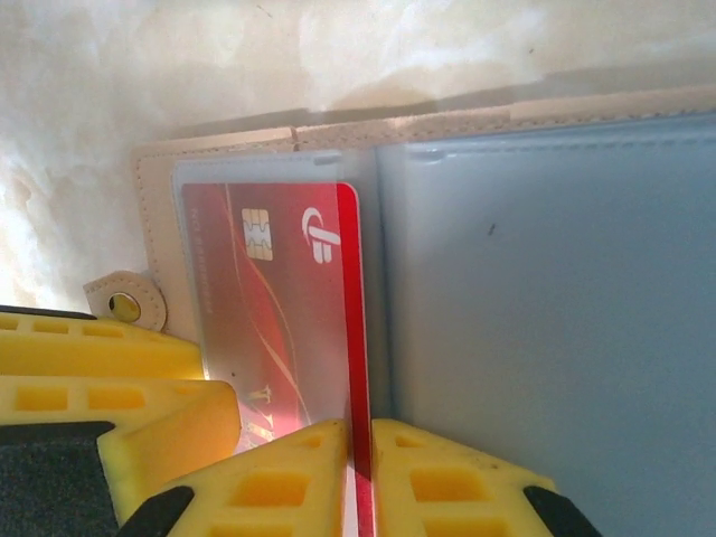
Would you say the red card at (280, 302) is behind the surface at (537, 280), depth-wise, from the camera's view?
yes
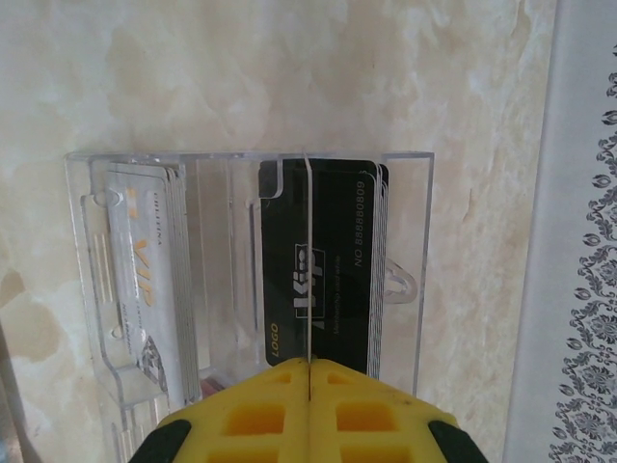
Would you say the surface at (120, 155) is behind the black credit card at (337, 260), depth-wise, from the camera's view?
yes
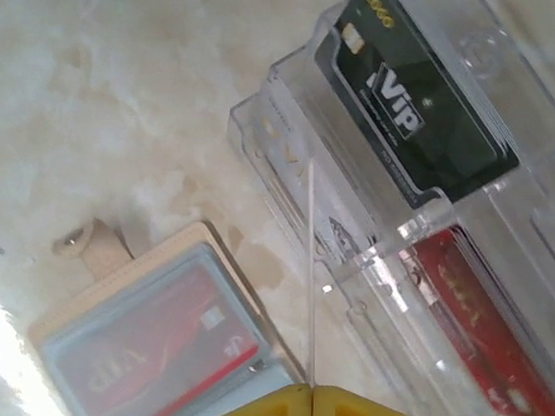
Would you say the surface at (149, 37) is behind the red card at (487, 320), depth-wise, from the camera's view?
yes
